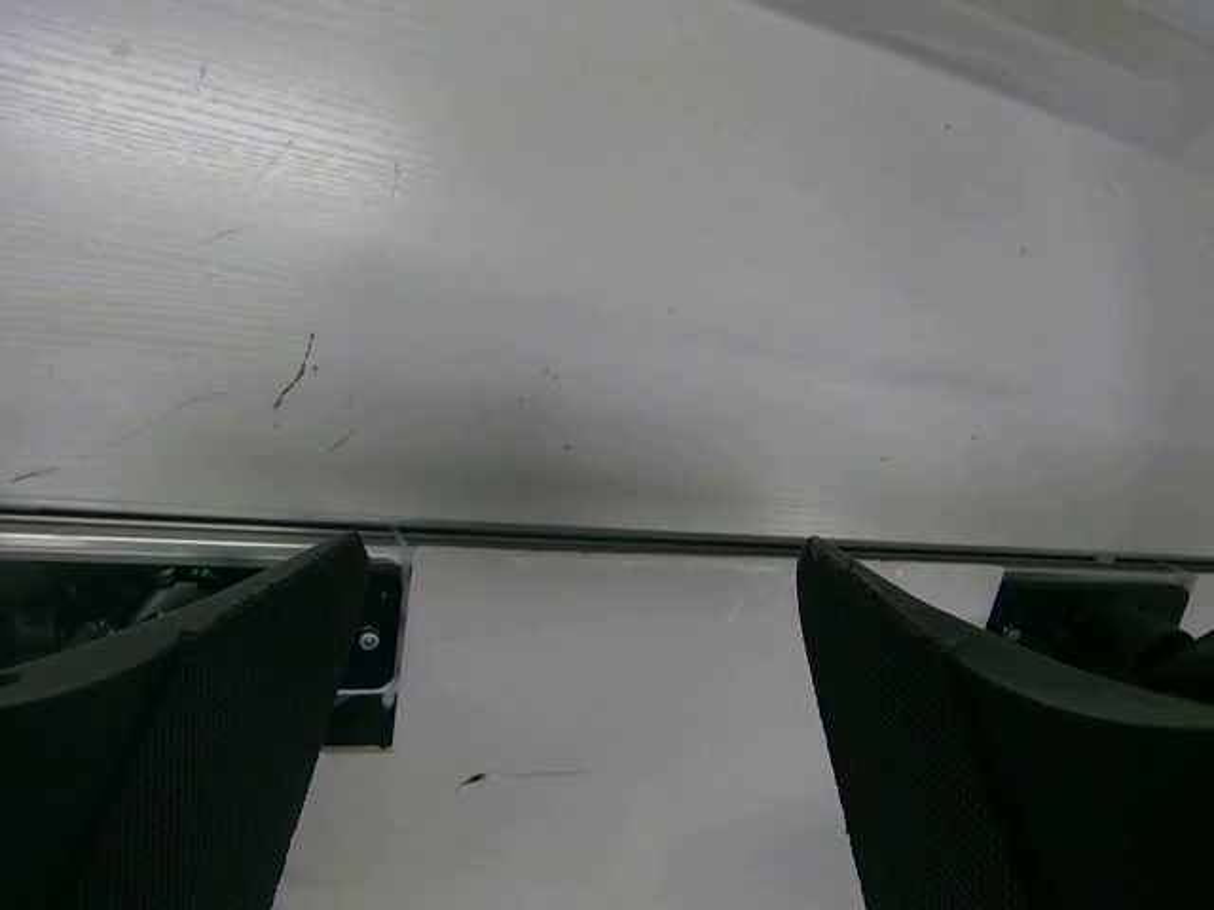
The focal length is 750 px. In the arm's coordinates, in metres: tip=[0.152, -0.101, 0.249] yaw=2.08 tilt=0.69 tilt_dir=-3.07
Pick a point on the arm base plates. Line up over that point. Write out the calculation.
Arm base plates: at (380, 626)
Spot straight below the gripper: (435, 370)
Gap right in the image ≈ -0.035 m
Gap up in the image ≈ -0.135 m
Image right, in the arm's axes = (cos(yaw), sin(yaw)) = (cos(2.08), sin(2.08)) = (-0.487, 0.873)
Image up, in the arm's axes = (-sin(yaw), cos(yaw)) = (-0.873, -0.487)
Move = gap right × image right + gap up × image up = -0.035 × (-0.487, 0.873) + (-0.135) × (-0.873, -0.487) = (0.135, 0.035) m
Target = tip + move = (0.152, -0.101) + (0.135, 0.035) = (0.287, -0.066) m
Length of the move = √(0.135² + 0.035²) = 0.139 m
Lined up before moving (within 0.02 m)? 0.139 ≥ 0.02, so no
